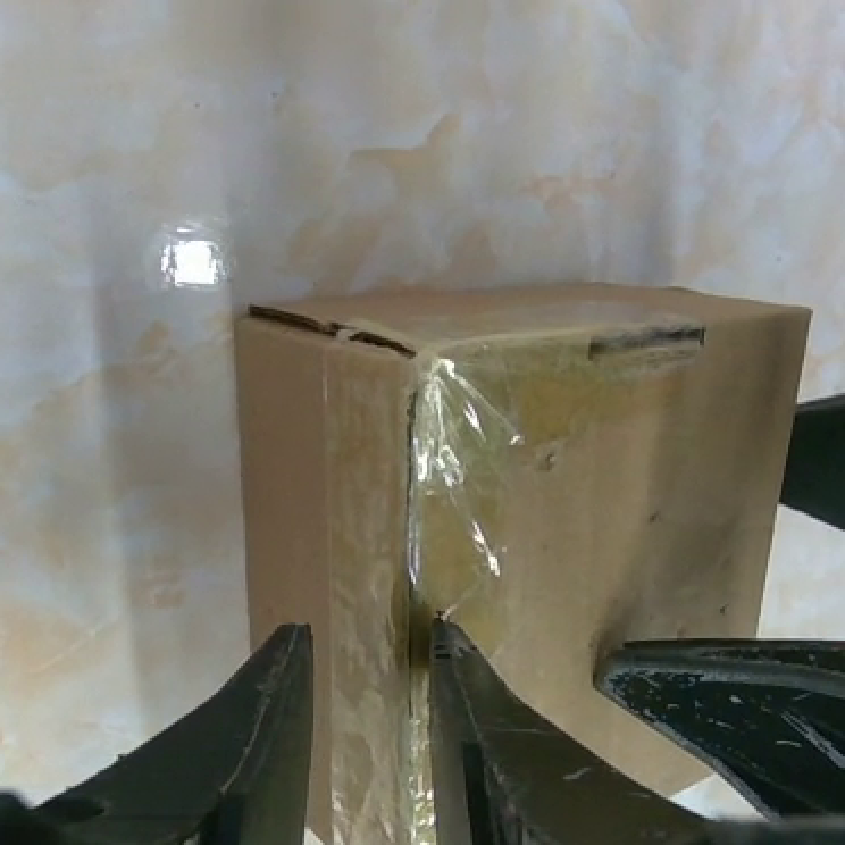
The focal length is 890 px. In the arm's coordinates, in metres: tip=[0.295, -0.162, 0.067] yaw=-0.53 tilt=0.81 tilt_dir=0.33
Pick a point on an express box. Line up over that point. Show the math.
Express box: pixel (600, 484)
Spot straight below the gripper: (359, 642)
Offset right in the image ≈ 0.046 m
Offset up in the image ≈ 0.024 m
Image right, in the arm's axes = (cos(yaw), sin(yaw)) = (cos(-0.53), sin(-0.53)) = (0.863, -0.506)
Image up, in the arm's axes = (-sin(yaw), cos(yaw)) = (0.506, 0.863)
Move = offset right × image right + offset up × image up = 0.046 × (0.863, -0.506) + 0.024 × (0.506, 0.863) = (0.052, -0.003) m
New position = tip + move = (0.295, -0.162) + (0.052, -0.003) = (0.347, -0.165) m
Length of the move = √(0.052² + (-0.003)²) = 0.052 m
Lined up to begin with (within 0.02 m)? 0.052 ≥ 0.02, so no
